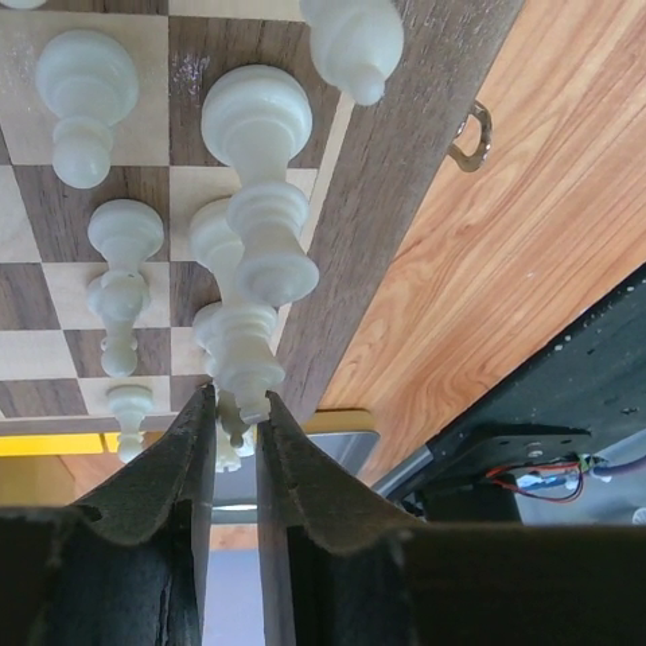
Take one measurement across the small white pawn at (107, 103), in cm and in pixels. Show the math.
Physical size ≈ 1.3 cm
Endpoints: (57, 114), (138, 97)
Apparent size = √((138 - 57)² + (114 - 97)²) = 83 px
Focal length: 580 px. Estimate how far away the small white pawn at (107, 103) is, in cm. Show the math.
Depth = focal length · physical size / apparent size = 580 · 1.3 / 83 = 9.1 cm
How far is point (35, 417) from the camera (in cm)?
21.3
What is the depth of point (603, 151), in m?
0.152
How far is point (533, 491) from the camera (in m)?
0.429
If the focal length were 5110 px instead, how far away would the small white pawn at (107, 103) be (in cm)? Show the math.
Depth = focal length · physical size / apparent size = 5110 · 1.3 / 83 = 80.0 cm
